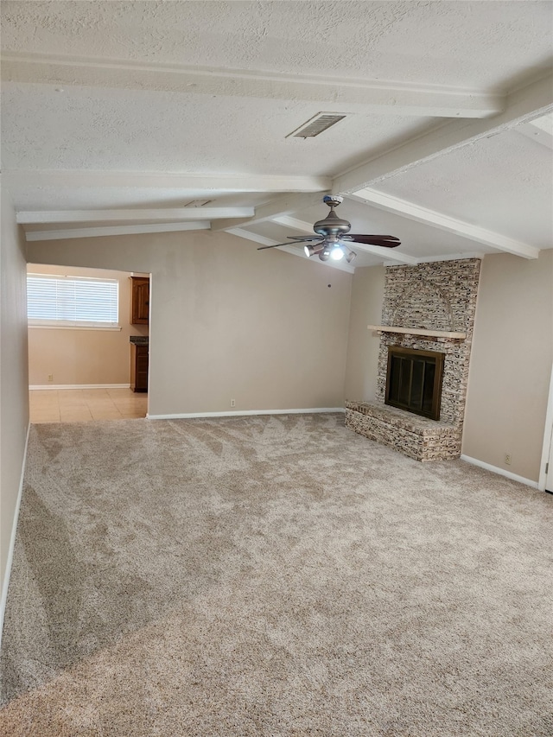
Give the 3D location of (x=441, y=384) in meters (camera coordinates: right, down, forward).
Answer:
(2.05, 0.20, 5.98)

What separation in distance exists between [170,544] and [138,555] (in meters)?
0.24

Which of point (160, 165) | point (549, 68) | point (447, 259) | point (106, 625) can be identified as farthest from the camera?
point (447, 259)

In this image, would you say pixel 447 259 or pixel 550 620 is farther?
pixel 447 259

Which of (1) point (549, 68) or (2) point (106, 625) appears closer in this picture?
(1) point (549, 68)

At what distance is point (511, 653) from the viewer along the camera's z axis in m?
2.45

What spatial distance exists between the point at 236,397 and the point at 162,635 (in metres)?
5.06

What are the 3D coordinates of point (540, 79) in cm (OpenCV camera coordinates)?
(115, -126, 210)

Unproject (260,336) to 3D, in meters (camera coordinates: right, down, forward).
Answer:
(-0.25, -0.49, 7.46)

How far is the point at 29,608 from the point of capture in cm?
261

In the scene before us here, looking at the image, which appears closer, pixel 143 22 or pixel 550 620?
pixel 143 22

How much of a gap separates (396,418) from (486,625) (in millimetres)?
3379

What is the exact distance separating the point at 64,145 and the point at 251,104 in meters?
1.05

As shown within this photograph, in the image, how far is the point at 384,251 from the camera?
624cm

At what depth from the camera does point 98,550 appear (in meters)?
3.26

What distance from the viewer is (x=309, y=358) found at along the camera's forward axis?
7832mm

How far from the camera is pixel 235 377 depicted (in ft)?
24.2

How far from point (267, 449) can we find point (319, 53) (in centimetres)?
454

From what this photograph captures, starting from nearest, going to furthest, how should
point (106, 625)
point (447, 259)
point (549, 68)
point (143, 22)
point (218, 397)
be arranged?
point (143, 22)
point (549, 68)
point (106, 625)
point (447, 259)
point (218, 397)

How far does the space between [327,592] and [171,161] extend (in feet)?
9.22

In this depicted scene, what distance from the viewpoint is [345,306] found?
26.0 feet

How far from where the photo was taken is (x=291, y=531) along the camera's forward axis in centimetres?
366

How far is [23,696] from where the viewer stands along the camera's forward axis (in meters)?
2.02
